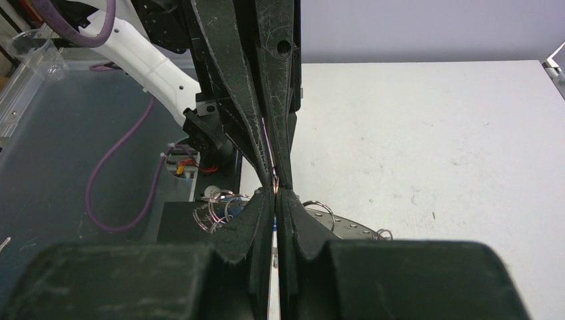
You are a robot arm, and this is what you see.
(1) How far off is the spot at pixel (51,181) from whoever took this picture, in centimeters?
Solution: 55.7 cm.
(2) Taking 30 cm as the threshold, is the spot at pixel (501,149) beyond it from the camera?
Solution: Yep.
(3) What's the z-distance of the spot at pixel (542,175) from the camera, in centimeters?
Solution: 54.0 cm.
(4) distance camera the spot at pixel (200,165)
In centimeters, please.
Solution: 55.0 cm.
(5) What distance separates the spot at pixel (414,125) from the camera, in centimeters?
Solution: 60.7 cm.
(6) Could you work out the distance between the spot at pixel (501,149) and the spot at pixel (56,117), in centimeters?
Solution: 94.9 cm.
